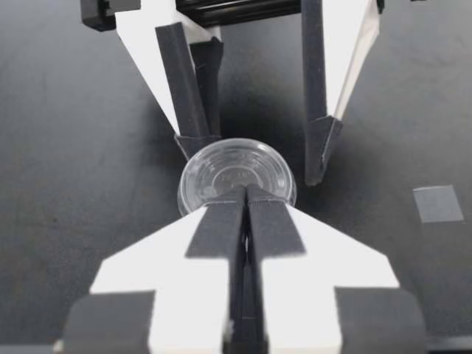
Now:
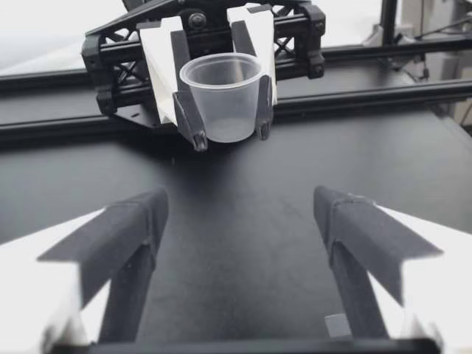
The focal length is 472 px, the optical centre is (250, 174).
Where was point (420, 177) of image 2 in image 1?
out of view
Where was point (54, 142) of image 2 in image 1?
out of view
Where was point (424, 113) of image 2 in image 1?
out of view
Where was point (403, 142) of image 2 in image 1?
out of view
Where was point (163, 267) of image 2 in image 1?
hidden
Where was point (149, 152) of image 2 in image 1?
out of view
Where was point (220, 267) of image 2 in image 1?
[253, 93]
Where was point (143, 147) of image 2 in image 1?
out of view
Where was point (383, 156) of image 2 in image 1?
out of view
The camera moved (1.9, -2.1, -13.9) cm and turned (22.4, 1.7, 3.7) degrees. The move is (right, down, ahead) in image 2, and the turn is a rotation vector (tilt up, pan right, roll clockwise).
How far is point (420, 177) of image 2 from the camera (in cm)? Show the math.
In image 1: out of view, so can't triangulate
Estimated depth ~ 45.6 cm
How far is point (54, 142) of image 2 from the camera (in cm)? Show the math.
In image 1: out of view, so can't triangulate
Estimated depth ~ 55.5 cm
